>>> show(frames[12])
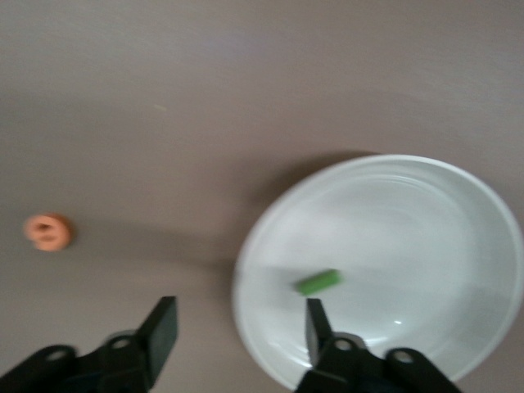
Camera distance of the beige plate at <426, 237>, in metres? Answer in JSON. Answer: {"answer_m": 0.225}
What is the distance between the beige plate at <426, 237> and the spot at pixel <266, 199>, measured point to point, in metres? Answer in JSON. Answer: {"answer_m": 0.117}
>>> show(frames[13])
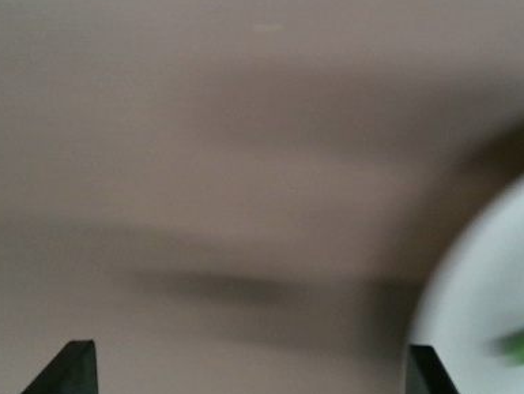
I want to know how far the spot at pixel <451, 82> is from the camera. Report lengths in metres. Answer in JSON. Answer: {"answer_m": 0.179}
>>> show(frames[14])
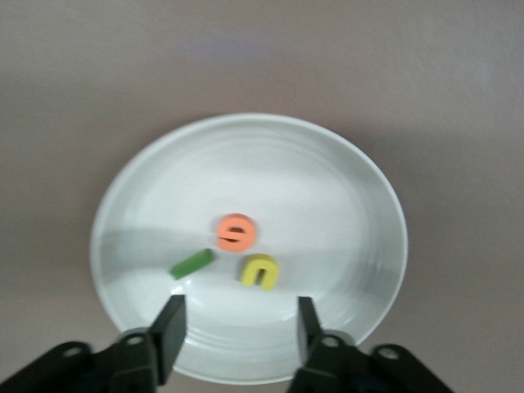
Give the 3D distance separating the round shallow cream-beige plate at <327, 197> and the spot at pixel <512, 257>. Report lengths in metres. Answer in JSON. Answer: {"answer_m": 0.161}
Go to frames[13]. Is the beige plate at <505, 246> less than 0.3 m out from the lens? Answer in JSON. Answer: {"answer": true}
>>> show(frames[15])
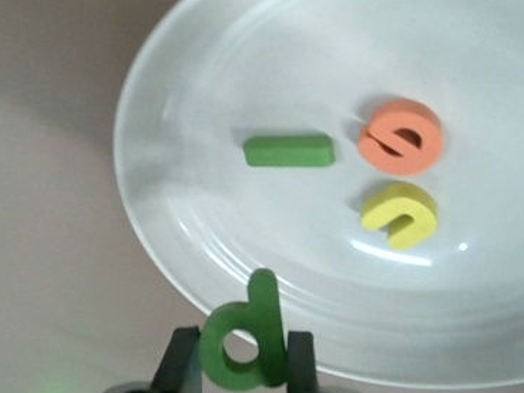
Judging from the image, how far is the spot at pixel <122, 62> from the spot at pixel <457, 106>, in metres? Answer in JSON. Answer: {"answer_m": 0.113}
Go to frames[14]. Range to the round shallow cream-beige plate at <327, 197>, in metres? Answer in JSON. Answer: {"answer_m": 0.206}
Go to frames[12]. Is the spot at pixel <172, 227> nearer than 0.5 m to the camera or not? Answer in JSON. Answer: {"answer": true}
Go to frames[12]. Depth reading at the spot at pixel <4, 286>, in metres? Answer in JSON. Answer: {"answer_m": 0.237}
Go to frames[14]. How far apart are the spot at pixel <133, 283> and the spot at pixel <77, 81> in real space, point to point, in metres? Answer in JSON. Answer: {"answer_m": 0.130}
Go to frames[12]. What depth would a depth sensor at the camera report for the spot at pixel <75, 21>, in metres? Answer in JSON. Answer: {"answer_m": 0.188}
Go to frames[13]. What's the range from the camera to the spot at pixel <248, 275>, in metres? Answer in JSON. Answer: {"answer_m": 0.214}
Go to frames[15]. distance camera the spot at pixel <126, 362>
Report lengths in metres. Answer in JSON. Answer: {"answer_m": 0.336}
